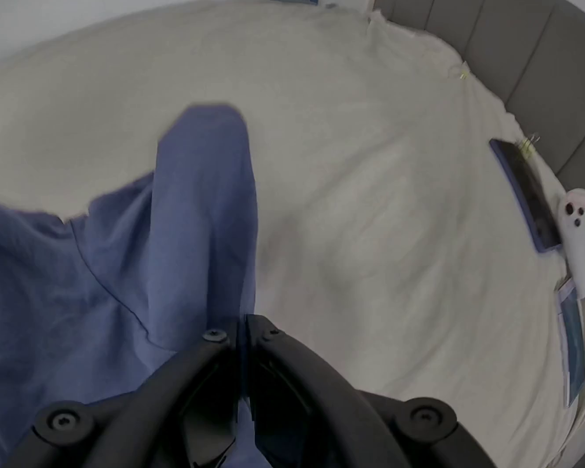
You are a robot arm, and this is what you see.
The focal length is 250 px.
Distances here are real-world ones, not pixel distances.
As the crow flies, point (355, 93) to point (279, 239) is 216 mm.
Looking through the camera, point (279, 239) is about 169 mm away.
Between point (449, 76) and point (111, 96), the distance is 567 mm.
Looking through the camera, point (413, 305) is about 165 mm away.
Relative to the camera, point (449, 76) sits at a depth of 364 mm.
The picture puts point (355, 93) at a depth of 267 mm.
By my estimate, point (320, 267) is 166 mm from the camera.
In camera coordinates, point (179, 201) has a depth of 145 mm.
